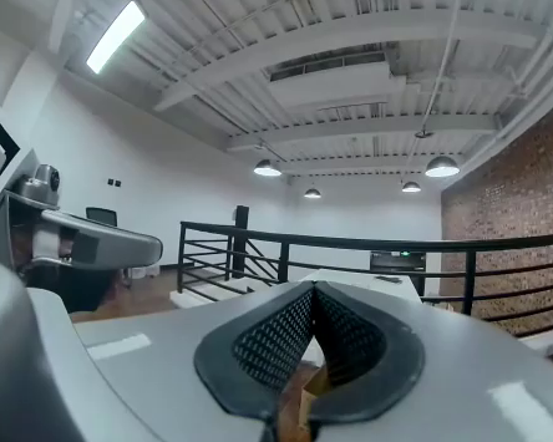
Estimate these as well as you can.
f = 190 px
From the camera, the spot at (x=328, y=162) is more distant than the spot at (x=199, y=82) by 10.1 feet.
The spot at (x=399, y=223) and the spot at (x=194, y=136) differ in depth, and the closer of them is the spot at (x=194, y=136).
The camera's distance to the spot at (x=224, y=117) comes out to 11.7 feet.
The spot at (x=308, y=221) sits 21.8 feet from the camera.
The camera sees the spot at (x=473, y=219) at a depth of 9.1 feet.
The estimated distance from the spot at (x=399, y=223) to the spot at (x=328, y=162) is 9.9 feet.
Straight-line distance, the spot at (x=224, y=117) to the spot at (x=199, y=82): 5.1 feet.
